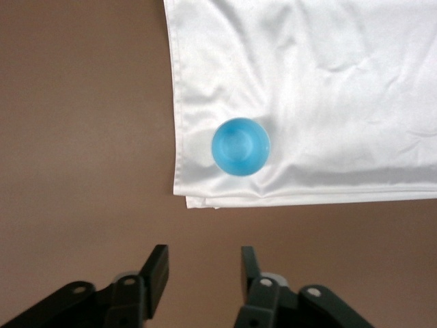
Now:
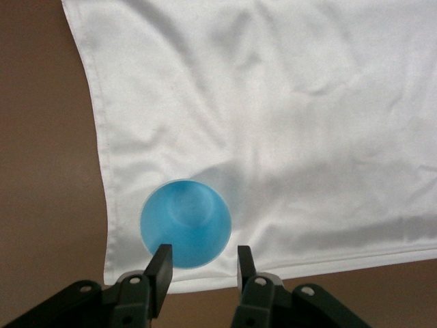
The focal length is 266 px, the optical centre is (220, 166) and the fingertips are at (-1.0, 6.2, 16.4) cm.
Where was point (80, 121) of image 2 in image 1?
[162, 79]
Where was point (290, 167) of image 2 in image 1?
[310, 123]
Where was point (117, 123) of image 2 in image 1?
[189, 81]
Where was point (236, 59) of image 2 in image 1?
[278, 40]
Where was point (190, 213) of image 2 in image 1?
[235, 151]
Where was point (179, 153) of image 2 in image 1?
[230, 107]
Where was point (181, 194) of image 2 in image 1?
[230, 137]
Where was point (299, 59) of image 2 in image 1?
[324, 43]
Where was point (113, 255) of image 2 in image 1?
[180, 175]
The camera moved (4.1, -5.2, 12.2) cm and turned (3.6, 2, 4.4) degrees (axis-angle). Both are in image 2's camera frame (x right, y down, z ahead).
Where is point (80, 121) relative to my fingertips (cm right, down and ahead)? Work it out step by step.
In image 1: (162, 79)
Lens distortion: small
Without the rotation = (162, 79) rotated by (-3.6, -2, -4.4) degrees = (147, 101)
Disparity in x = 147 - 80 = 67 px
Pixels from centre = 147 - 220 = -73 px
Depth = (focal length * move right - pixels from centre * move ahead) / disparity = (266 * 4.1 - (-73) * 12.2) / 67 = (1090.6 - (-890.6)) / 67 = 1981.2 / 67 = 29.6 cm
Right of the camera: about -15.8 cm
Down from the camera: about -5.1 cm
Offset = (right, down, depth) - fingertips = (-15.8, -5.1, 29.6) - (-1.0, 6.2, 16.4) = (-14.8, -11.3, 13.2) cm
Is that point where the fingertips would close? no
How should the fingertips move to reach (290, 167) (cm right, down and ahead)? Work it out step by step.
In image 1: (310, 123)
Lens distortion: small
Without the rotation = (310, 123) rotated by (-3.6, -2, -4.4) degrees = (296, 134)
Disparity in y = 134 - 167 = -33 px
Pixels from centre = 134 - 166 = -32 px
Depth = (focal length * move down - pixels from centre * move ahead) / disparity = (266 * (-5.2) - (-32) * 12.2) / (-33) = (-1383.2 - (-390.4)) / (-33) = -992.8 / (-33) = 30.1 cm
Right of the camera = (x - centre x) * depth / focal length = (290 - 220) * 30.1 / 266 = 7.9 cm
Down from the camera = (y - centre y) * depth / focal length = (167 - 166) * 30.1 / 266 = 0.1 cm
Offset = (right, down, depth) - fingertips = (7.9, 0.1, 30.1) - (-1.0, 6.2, 16.4) = (8.9, -6.1, 13.7) cm
Is that point where the fingertips would close? no
